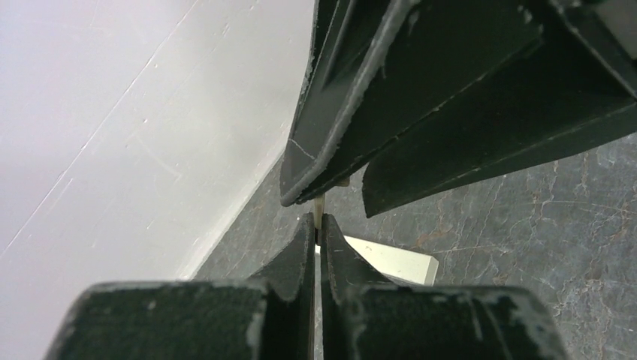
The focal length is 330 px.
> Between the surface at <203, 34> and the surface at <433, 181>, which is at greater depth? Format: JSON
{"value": "surface at <203, 34>"}
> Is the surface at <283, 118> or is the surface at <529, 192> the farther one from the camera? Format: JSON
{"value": "surface at <283, 118>"}
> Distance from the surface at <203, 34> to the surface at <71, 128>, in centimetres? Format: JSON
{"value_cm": 20.9}
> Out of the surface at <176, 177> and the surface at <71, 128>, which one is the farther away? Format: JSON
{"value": "surface at <176, 177>"}
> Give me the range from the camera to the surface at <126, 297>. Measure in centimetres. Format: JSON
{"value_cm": 3.3}
